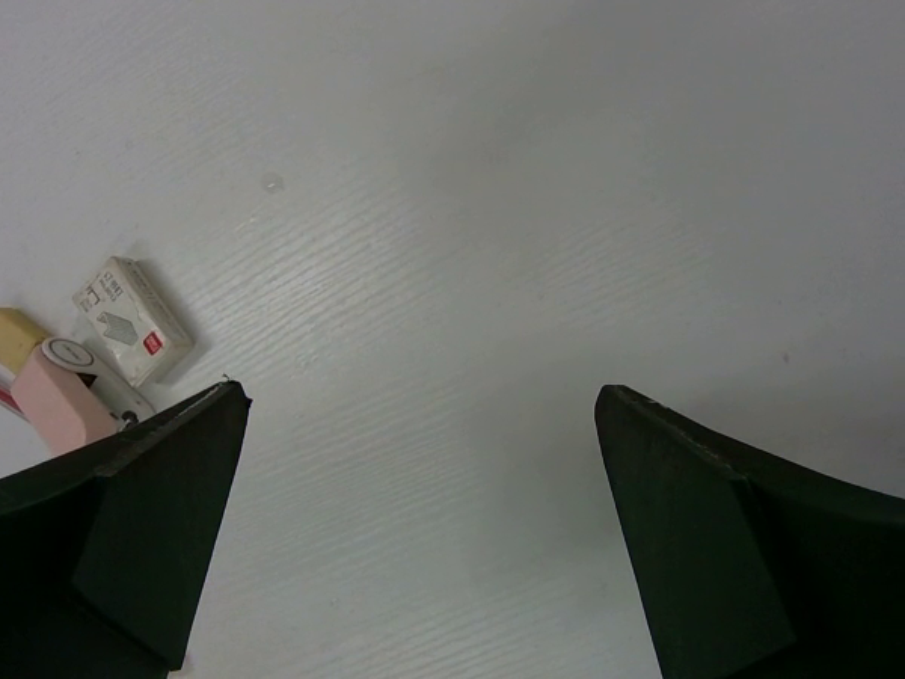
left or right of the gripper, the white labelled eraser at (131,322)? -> The side of the gripper that the white labelled eraser at (131,322) is on is the left.
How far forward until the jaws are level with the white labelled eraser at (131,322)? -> The white labelled eraser at (131,322) lies ahead of the gripper tips, along the gripper axis, by 8.9 cm.
